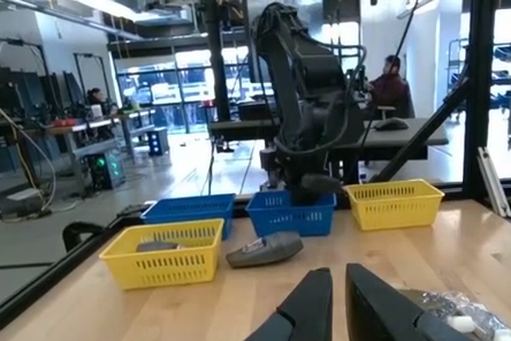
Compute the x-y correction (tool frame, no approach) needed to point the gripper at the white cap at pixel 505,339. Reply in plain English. Adjust 6.7in right and 6.4in down.
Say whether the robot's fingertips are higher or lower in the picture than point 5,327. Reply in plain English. The robot's fingertips are higher in the picture.
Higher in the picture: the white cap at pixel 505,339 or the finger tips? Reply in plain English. The finger tips are higher in the picture.
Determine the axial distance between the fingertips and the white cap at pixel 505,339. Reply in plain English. About 6.8in, forward only.
